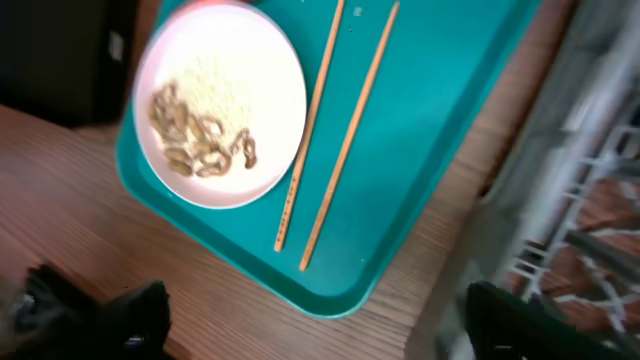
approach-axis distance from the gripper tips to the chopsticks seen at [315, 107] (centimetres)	21
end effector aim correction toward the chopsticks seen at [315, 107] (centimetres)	0 left / 1 up
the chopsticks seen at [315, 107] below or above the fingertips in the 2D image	above
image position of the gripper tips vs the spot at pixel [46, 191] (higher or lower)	lower
